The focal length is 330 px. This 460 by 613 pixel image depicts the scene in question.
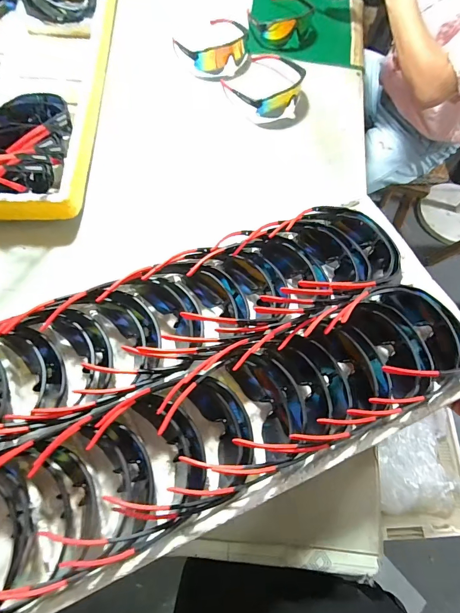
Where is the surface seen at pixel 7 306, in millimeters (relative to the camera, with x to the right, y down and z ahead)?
(-362, 3, 541)

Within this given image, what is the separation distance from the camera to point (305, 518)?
0.432 meters

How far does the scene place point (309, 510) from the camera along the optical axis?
435 millimetres

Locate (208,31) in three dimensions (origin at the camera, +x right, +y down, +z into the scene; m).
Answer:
(-0.052, -0.655, 0.831)

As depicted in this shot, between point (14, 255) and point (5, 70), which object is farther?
point (5, 70)

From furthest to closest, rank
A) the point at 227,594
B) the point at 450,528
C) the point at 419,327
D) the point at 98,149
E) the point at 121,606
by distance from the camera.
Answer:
1. the point at 121,606
2. the point at 450,528
3. the point at 98,149
4. the point at 227,594
5. the point at 419,327

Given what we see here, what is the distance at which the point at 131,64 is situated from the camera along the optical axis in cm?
78.4

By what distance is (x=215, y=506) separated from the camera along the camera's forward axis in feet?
1.230

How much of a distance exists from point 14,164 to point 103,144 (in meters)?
0.209

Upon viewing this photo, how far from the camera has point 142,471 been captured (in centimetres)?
40.6

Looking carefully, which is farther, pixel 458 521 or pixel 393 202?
pixel 393 202

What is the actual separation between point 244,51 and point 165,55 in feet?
0.608

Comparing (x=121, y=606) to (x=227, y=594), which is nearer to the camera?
(x=227, y=594)

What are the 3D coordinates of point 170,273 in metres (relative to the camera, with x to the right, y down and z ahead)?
(-0.090, -0.049, 0.510)

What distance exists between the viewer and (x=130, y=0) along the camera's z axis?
2.845 ft

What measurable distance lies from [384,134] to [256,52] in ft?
1.519

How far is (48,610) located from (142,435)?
7.51 inches

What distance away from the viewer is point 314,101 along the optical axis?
0.754 m

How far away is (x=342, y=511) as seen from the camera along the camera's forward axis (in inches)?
17.07

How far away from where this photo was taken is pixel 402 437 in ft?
3.394

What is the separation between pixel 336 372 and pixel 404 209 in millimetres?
1070

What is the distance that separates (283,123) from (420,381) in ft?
1.954

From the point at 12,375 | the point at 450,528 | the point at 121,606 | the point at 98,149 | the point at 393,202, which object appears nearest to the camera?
the point at 12,375
